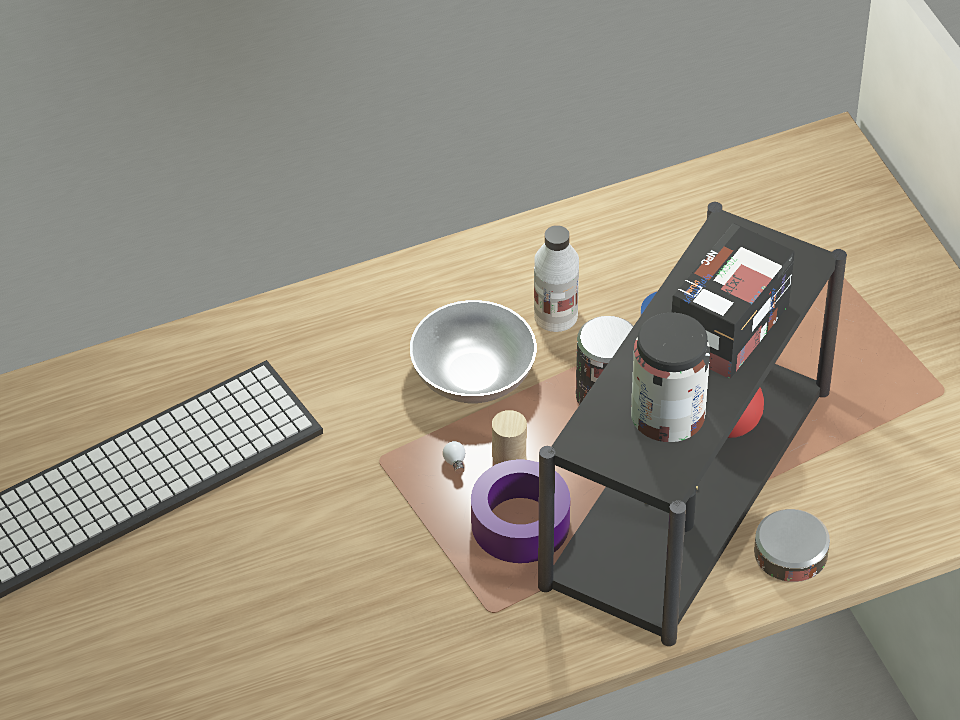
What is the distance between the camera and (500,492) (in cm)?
343.3

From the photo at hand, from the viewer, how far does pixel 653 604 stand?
131.13 inches

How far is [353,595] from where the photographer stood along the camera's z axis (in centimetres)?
336.6

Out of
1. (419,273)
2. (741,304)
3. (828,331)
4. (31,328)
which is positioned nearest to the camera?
(741,304)

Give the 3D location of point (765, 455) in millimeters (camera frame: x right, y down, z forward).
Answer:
(336, 113, 3470)

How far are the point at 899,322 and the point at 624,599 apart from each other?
55.8 centimetres

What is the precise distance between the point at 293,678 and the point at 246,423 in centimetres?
36.3

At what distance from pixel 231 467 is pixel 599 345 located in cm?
45.7

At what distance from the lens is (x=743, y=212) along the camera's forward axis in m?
3.752

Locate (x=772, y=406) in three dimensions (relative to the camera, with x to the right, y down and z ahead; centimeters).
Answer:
(35.0, 5.6, 351.9)

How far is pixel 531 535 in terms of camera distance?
11.015ft

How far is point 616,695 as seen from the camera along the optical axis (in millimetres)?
4410

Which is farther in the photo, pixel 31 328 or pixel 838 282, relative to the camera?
pixel 31 328

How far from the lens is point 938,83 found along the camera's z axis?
11.917 feet

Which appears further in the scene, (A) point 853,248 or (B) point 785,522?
(A) point 853,248

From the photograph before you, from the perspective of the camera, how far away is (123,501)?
3436mm

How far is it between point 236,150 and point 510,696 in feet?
6.830
